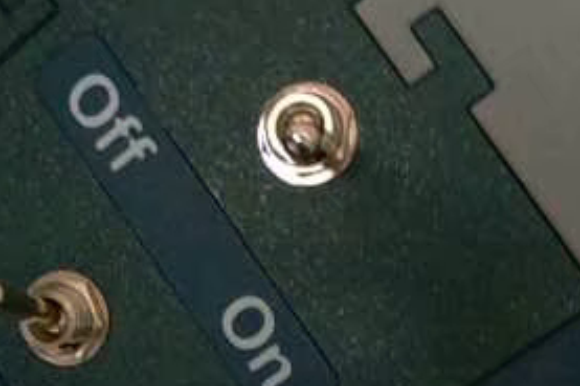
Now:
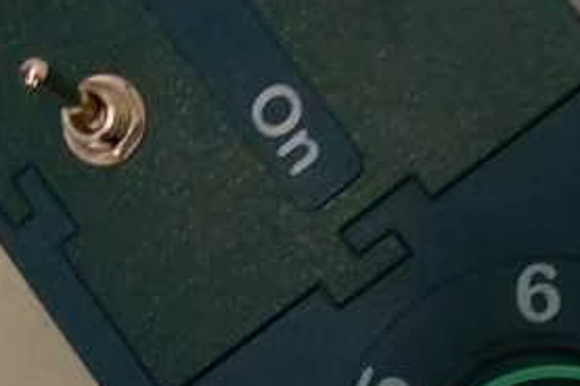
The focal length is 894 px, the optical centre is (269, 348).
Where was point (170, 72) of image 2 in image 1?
[136, 272]
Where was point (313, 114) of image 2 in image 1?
[286, 329]
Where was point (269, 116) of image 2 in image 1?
[239, 328]
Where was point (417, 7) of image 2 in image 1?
[399, 226]
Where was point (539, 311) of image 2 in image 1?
out of view
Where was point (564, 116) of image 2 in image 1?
[549, 351]
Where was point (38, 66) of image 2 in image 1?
out of view
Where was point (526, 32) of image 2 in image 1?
[512, 261]
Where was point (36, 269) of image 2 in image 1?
out of view
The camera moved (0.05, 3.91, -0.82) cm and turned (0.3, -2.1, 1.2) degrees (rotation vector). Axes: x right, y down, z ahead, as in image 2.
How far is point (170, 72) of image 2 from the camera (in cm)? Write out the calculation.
In image 1: (136, 272)
Lens distortion: small
Without the rotation = (136, 272) rotated by (-0.3, 2.1, -1.2) degrees = (168, 280)
Disparity in y = 280 − 72 = 208 px
Pixels from centre = 280 − 348 = -68 px
Depth = (focal length × move down − pixels from centre × move ahead) ÷ disparity = (894 × 3.91 − (-68) × (-0.82)) ÷ 208 = (3495.54 − 55.76) ÷ 208 = 3439.78 ÷ 208 = 16.5 cm
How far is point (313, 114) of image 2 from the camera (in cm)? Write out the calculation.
In image 1: (286, 329)
Lens distortion: small
Without the rotation = (286, 329) rotated by (-0.3, 2.1, -1.2) degrees = (318, 333)
Disparity in y = 333 − 114 = 219 px
Pixels from centre = 333 − 348 = -15 px
Depth = (focal length × move down − pixels from centre × move ahead) ÷ disparity = (894 × 3.91 − (-15) × (-0.82)) ÷ 219 = (3495.54 − 12.3) ÷ 219 = 3483.24 ÷ 219 = 15.9 cm
